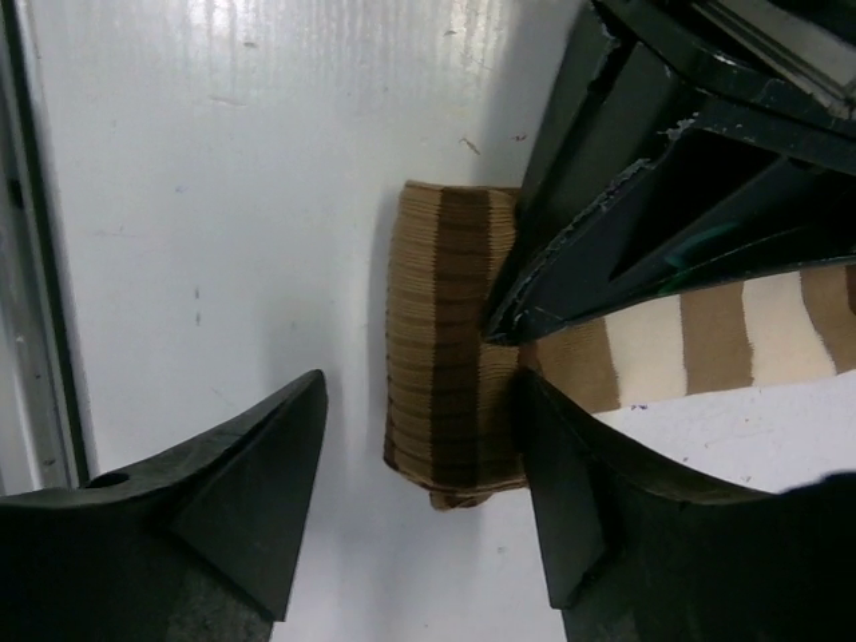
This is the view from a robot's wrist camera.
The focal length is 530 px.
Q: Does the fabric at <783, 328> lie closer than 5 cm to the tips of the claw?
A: no
